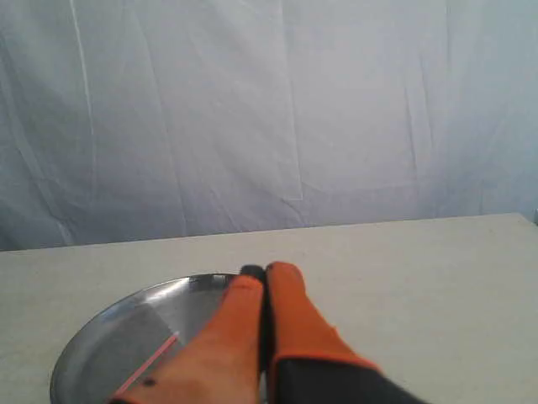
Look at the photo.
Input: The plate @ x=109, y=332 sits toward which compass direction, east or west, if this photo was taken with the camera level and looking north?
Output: west
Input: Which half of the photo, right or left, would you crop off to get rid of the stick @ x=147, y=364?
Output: left
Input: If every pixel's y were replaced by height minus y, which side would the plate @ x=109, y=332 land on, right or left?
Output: left
